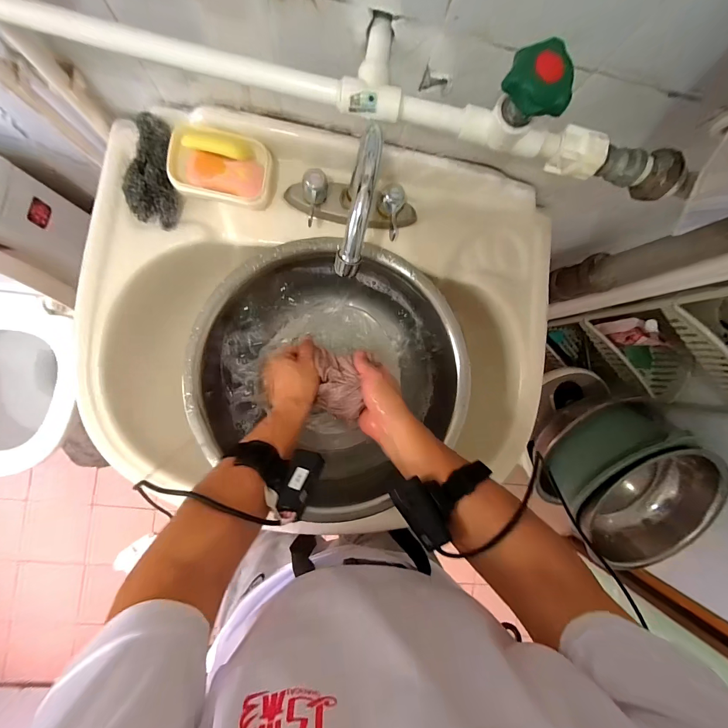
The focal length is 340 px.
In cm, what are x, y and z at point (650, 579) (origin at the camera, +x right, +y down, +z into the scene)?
(90.9, 68.4, 107.8)

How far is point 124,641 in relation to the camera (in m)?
0.21

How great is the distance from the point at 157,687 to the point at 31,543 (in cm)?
148.9

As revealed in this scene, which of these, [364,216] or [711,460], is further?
[711,460]

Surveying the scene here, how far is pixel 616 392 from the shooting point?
1.25m

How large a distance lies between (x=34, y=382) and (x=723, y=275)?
5.558 ft

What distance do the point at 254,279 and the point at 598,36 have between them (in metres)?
0.43

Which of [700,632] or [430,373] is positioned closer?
[430,373]

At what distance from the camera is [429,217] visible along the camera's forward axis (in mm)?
490

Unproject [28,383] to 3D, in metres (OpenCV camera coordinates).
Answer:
(-0.977, 0.057, 0.989)

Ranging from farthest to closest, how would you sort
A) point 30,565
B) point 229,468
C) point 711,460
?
point 30,565 > point 711,460 > point 229,468

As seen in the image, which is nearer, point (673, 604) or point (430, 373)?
point (430, 373)

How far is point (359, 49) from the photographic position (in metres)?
0.32

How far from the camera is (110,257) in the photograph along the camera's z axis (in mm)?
439

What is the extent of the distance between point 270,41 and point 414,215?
248 mm

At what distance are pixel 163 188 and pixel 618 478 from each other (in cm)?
113.6

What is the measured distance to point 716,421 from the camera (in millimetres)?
992

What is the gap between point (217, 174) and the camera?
1.378 ft

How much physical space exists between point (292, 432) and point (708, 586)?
1.57m

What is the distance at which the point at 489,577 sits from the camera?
0.34 metres

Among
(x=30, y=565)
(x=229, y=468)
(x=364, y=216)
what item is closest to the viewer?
(x=364, y=216)

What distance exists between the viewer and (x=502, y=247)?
507 millimetres

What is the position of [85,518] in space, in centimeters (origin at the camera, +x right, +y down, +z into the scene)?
(-99.4, 55.3, 121.4)
